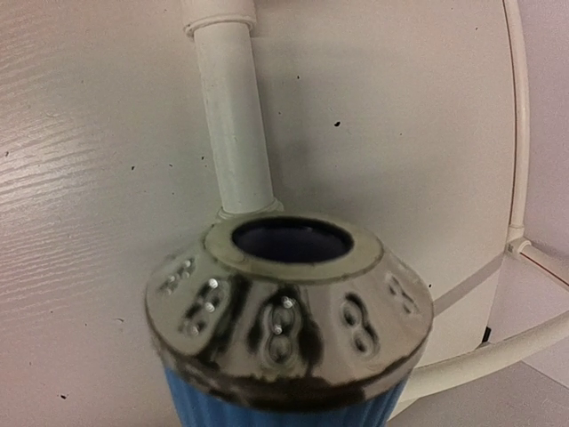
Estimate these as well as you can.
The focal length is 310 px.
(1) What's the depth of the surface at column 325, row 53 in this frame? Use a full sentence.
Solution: The range from the camera to the surface at column 325, row 53 is 0.166 m.
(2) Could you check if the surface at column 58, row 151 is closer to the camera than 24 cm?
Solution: yes
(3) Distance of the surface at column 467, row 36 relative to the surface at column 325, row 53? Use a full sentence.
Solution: Measured point to point, the surface at column 325, row 53 and the surface at column 467, row 36 are 0.185 m apart.
